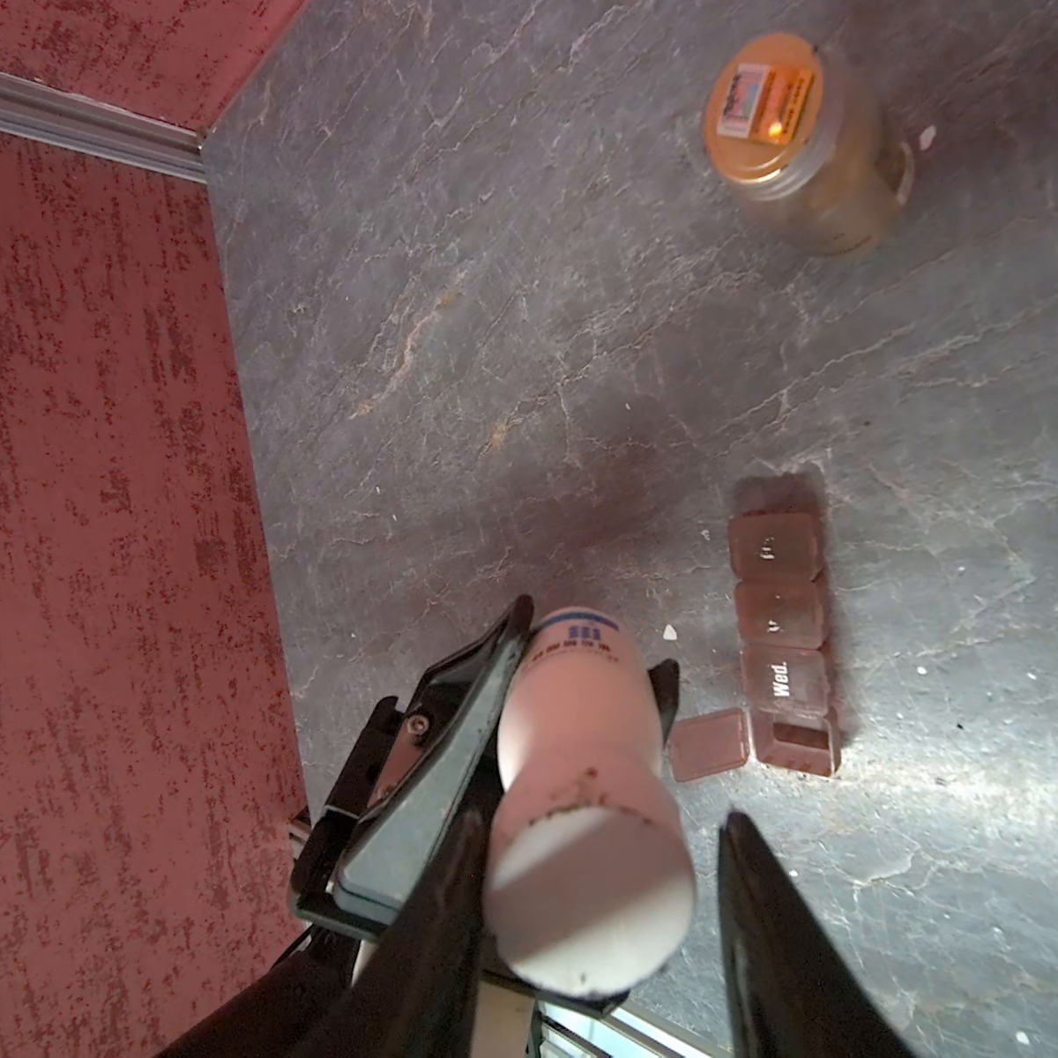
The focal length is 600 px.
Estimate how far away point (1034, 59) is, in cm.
20.9
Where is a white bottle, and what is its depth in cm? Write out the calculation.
Location: (591, 868)
Endpoints: (502, 802), (674, 802)
Size in the image = 674 - 502 = 172 px
Physical size ~ 2.6 cm
Depth = focal length * physical size / size in the image = 600 * 2.6 / 172 = 9.1 cm
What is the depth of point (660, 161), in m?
0.303
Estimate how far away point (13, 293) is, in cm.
55.6
